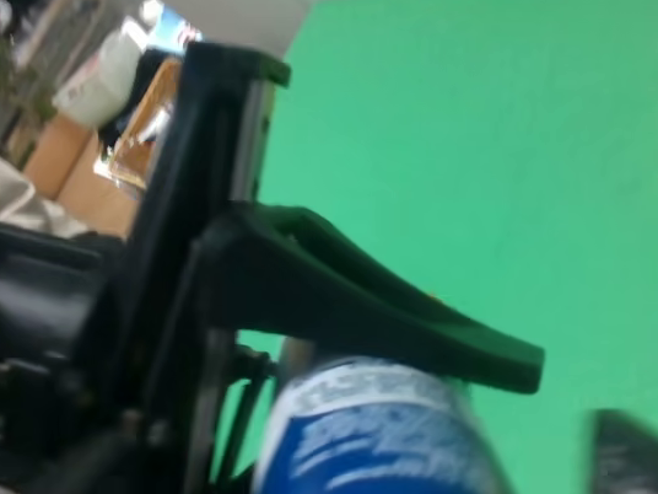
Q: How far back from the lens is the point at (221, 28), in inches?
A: The depth is 45.3 inches.
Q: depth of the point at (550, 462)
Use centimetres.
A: About 40.1 centimetres.
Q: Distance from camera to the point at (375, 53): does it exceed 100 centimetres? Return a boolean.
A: false
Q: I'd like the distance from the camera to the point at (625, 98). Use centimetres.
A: 48.1 centimetres, roughly.
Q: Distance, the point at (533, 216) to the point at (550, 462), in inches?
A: Just about 6.4 inches.
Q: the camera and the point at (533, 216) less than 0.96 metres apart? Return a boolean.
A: true
